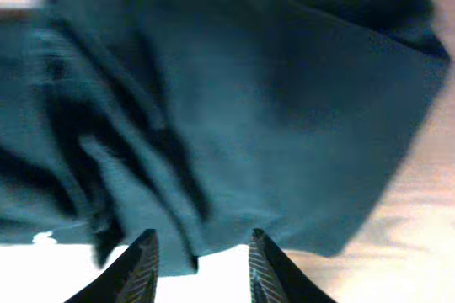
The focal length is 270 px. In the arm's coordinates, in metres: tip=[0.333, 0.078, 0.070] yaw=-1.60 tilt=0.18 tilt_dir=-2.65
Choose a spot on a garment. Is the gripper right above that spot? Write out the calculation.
Garment: at (202, 120)
Where the gripper would land: (193, 135)
Gap right in the image ≈ 0.006 m
Gap up in the image ≈ 0.009 m
Image right, in the arm's axes = (cos(yaw), sin(yaw)) = (cos(-1.60), sin(-1.60)) = (-0.029, -1.000)
Image up, in the arm's axes = (-sin(yaw), cos(yaw)) = (1.000, -0.029)
Move = gap right × image right + gap up × image up = 0.006 × (-0.029, -1.000) + 0.009 × (1.000, -0.029) = (0.009, -0.006) m
Target = tip + move = (0.333, 0.078) + (0.009, -0.006) = (0.342, 0.072) m
Length of the move = √(0.009² + (-0.006)²) = 0.011 m
Lined up (within 0.02 m)? 0.011 < 0.02, so yes
